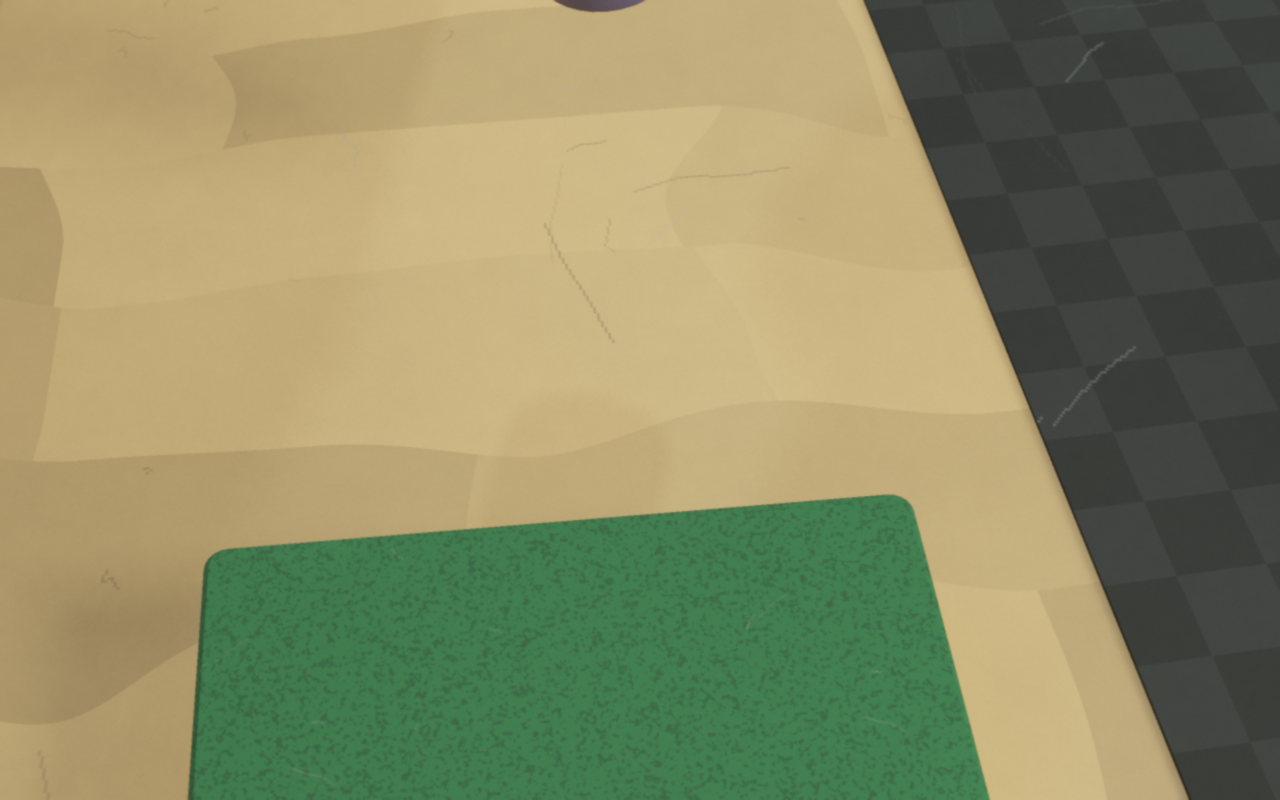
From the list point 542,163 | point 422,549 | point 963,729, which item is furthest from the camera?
point 542,163

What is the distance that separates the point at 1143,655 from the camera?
0.295 m

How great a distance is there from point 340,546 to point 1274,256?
208 millimetres

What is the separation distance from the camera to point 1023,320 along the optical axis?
1.137 ft

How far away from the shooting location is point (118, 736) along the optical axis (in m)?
0.285

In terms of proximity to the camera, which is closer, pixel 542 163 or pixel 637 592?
pixel 637 592

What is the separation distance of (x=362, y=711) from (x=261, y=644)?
20 mm

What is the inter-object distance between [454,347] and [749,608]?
0.342 ft

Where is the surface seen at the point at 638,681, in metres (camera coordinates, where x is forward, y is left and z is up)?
(0.255, 0.000, -0.042)

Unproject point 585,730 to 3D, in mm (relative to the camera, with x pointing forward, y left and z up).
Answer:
(250, 8, -48)

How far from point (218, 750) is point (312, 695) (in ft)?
0.051

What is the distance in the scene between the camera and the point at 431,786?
24.4 centimetres

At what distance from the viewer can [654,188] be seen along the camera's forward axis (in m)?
0.373

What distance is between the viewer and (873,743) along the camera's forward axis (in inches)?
9.80

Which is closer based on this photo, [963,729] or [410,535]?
[963,729]

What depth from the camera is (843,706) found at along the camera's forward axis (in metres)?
0.253

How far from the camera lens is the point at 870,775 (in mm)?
245

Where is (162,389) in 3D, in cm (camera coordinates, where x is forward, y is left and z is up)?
(33.5, 9.3, 0.2)

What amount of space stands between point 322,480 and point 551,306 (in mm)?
61

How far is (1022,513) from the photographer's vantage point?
1.038ft

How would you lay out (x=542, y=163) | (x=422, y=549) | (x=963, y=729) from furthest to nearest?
(x=542, y=163) → (x=422, y=549) → (x=963, y=729)

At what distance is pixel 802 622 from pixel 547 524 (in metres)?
0.044
